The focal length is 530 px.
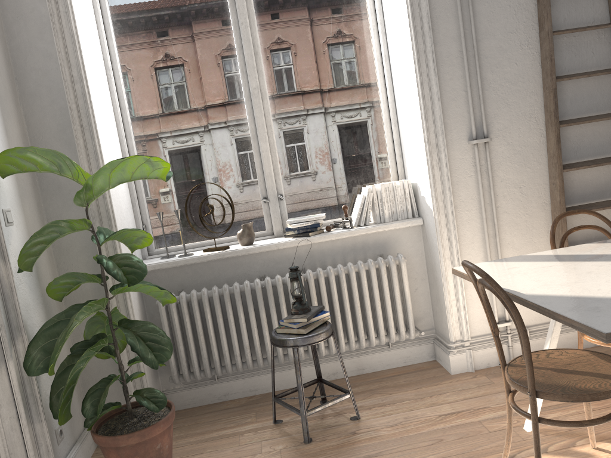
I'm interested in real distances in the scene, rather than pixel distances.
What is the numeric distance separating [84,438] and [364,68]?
276 centimetres

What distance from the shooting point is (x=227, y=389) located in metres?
3.32

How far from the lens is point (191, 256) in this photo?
127 inches

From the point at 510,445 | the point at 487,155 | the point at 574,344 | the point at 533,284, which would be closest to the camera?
the point at 533,284

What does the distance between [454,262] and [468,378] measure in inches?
26.9

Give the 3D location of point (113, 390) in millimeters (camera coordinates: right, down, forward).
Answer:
(-1085, 891, 2994)

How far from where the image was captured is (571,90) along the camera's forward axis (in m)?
3.11

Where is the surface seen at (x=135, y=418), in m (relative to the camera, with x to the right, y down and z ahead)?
(-0.83, 0.91, 2.59)

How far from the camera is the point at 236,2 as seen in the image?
3.30m

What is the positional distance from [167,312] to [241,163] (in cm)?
106

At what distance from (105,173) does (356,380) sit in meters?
1.95

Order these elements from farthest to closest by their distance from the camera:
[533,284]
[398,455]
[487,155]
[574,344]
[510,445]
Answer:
[574,344]
[487,155]
[398,455]
[510,445]
[533,284]

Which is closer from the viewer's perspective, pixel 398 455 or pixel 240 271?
pixel 398 455

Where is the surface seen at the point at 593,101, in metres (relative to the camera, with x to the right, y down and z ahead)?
(1.71, -0.78, 3.13)

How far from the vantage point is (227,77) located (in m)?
3.38

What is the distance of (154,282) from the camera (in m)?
3.23

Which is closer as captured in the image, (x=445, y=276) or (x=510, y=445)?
(x=510, y=445)

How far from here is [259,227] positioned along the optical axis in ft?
11.5

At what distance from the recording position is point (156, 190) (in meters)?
3.40

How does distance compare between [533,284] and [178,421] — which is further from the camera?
[178,421]

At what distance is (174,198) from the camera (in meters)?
3.42

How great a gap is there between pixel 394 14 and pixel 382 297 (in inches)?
67.9

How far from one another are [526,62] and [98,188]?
2.45 metres
